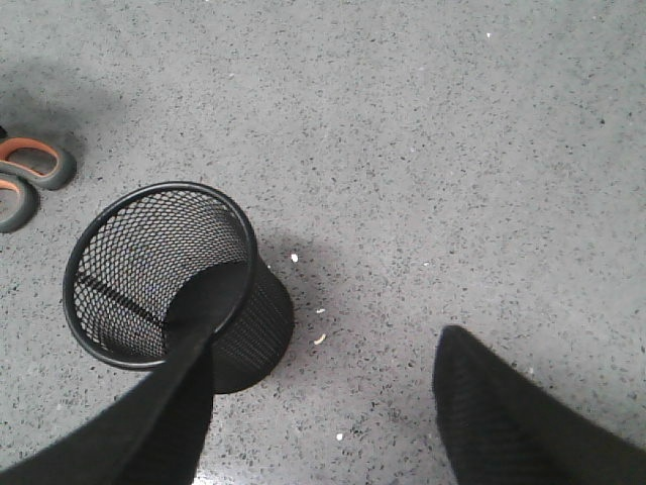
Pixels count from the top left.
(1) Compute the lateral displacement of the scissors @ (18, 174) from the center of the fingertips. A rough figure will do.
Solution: 23 centimetres left.
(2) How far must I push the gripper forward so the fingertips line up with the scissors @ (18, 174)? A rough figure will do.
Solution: Approx. 27 centimetres.
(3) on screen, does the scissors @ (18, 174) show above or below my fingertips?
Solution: Above.
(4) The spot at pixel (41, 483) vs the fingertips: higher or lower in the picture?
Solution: Lower.
